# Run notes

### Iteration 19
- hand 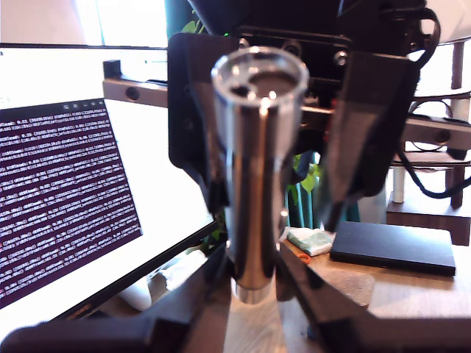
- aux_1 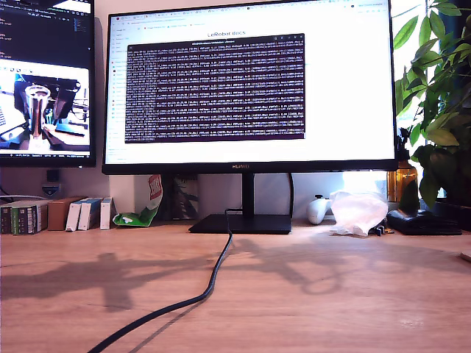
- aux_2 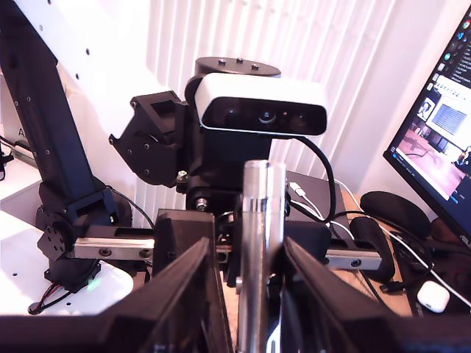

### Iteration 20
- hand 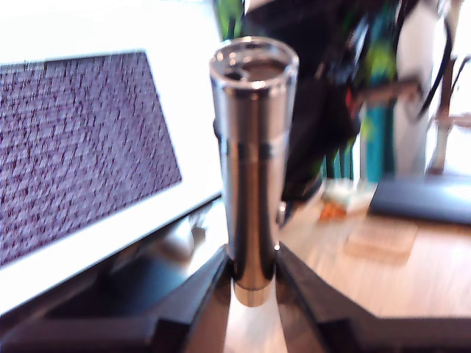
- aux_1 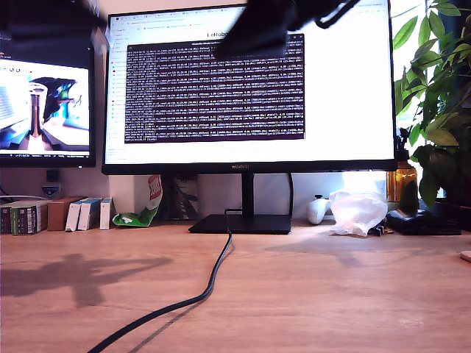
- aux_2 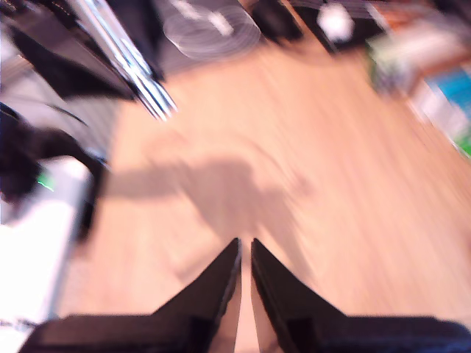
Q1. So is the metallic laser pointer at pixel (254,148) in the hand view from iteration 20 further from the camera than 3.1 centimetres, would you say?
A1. yep

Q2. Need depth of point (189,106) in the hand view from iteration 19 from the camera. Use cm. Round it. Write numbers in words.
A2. fifteen centimetres

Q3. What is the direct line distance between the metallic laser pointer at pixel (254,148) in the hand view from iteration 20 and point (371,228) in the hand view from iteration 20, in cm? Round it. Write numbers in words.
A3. fifty-five centimetres

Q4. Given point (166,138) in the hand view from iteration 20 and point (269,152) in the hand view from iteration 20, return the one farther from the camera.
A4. point (166,138) in the hand view from iteration 20

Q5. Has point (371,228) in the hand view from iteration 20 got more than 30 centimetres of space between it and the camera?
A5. yep

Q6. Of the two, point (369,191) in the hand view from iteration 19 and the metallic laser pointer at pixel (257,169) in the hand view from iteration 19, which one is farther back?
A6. point (369,191) in the hand view from iteration 19

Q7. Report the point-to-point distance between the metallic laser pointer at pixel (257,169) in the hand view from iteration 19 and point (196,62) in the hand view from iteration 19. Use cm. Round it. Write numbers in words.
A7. eight centimetres

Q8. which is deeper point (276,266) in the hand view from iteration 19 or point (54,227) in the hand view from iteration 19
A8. point (54,227) in the hand view from iteration 19

